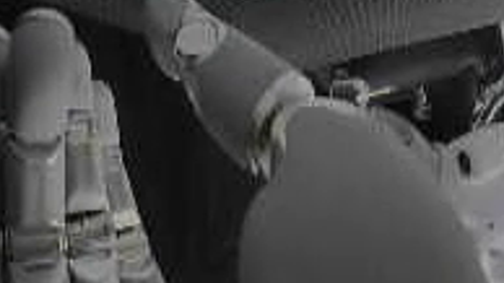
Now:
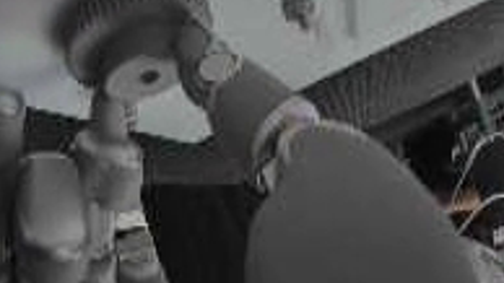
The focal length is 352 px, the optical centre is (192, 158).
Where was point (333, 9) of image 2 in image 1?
out of view
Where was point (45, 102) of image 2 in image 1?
out of view
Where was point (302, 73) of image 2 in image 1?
out of view
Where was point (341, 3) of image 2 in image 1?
out of view
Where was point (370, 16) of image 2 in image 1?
out of view
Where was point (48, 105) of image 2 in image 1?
out of view
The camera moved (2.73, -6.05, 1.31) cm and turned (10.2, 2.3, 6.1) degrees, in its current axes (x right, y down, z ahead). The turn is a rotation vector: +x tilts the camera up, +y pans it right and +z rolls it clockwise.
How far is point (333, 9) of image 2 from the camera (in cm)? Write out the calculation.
Match in image 1: out of view, so can't triangulate
Depth: about 17.2 cm
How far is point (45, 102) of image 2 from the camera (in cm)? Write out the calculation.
Match in image 1: out of view, so can't triangulate
Depth: about 17.3 cm
